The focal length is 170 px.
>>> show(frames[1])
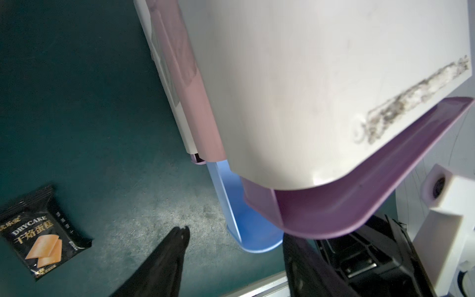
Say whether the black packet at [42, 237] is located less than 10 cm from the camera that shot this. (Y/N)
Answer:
N
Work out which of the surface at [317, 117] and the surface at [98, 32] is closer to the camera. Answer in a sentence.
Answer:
Of the surface at [317, 117] and the surface at [98, 32], the shallower in depth is the surface at [317, 117].
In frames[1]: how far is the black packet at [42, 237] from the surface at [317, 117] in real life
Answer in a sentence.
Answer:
Taking depth into account, the surface at [317, 117] and the black packet at [42, 237] are 28.4 cm apart.
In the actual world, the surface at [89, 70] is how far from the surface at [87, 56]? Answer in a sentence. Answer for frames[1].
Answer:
The surface at [87, 56] lies at a distance from the surface at [89, 70] of about 1.6 cm.
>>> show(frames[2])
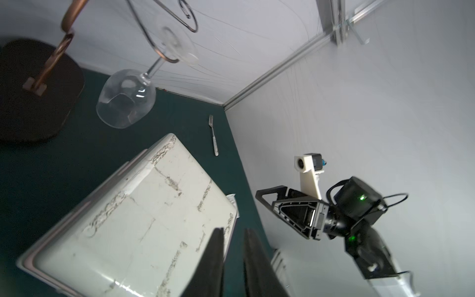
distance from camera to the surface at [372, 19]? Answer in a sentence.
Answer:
The range from the camera to the surface at [372, 19] is 58.9 cm.
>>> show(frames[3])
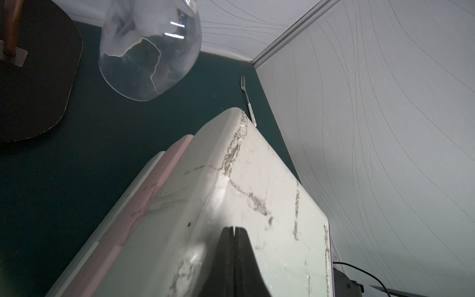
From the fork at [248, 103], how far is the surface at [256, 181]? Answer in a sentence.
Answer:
The vector from the fork at [248, 103] to the surface at [256, 181] has a length of 45.6 cm.
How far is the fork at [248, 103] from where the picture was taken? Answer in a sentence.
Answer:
Measured from the camera, the fork at [248, 103] is 55.5 cm away.
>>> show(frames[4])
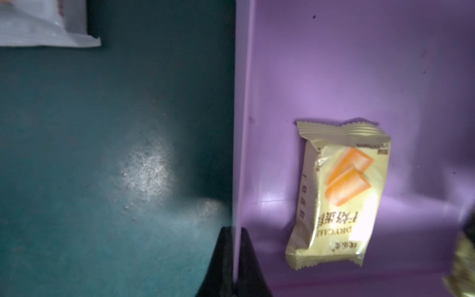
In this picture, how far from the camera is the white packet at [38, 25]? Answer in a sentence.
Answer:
Seen from the camera, the white packet at [38, 25] lies at a depth of 7.2 cm.
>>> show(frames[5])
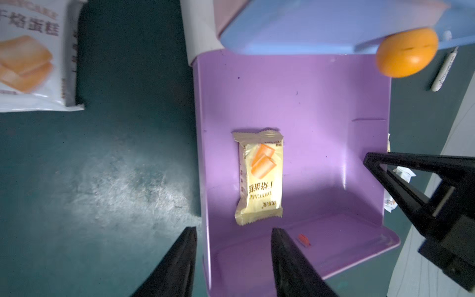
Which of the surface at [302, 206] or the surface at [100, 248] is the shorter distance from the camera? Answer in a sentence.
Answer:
Between the surface at [302, 206] and the surface at [100, 248], the one closer to the camera is the surface at [100, 248].
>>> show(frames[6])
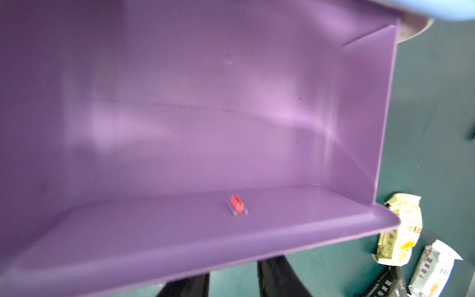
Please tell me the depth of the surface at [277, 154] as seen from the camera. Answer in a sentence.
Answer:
The surface at [277, 154] appears at a camera distance of 13.3 cm.
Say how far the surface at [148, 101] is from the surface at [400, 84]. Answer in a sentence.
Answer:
The Euclidean distance from the surface at [148, 101] to the surface at [400, 84] measures 24.4 cm.
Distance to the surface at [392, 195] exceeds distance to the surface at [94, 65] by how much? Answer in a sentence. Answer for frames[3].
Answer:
From the viewpoint, the surface at [392, 195] is farther than the surface at [94, 65] by approximately 27.0 cm.
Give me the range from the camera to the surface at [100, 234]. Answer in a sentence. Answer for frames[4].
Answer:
The distance between the lens and the surface at [100, 234] is 10.9 cm.
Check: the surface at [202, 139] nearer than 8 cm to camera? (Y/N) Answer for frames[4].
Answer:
N
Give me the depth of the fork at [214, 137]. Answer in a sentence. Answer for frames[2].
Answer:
The range from the camera to the fork at [214, 137] is 69.9 cm.
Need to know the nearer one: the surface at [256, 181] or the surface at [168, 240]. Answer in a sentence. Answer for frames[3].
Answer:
In the comparison between the surface at [256, 181] and the surface at [168, 240], the closer to the camera is the surface at [168, 240].
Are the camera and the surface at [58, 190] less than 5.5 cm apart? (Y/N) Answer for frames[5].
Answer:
N
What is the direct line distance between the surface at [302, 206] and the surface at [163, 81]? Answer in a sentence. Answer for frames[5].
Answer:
Taking depth into account, the surface at [302, 206] and the surface at [163, 81] are 19.5 cm apart.
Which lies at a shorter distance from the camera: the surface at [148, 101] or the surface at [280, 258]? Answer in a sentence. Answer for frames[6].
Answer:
Weighing the surface at [148, 101] against the surface at [280, 258] for camera distance, the nearer is the surface at [280, 258].
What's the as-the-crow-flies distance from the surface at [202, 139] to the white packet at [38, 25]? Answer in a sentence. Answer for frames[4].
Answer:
The straight-line distance between the surface at [202, 139] and the white packet at [38, 25] is 8.6 cm.
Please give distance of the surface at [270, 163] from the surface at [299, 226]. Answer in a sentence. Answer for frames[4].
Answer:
From the surface at [270, 163] to the surface at [299, 226] it is 4.2 cm.
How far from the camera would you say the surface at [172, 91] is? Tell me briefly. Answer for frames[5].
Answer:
The surface at [172, 91] sits 14.8 cm from the camera.
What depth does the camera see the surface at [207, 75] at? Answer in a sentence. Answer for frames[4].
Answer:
The photo places the surface at [207, 75] at a depth of 9.5 cm.
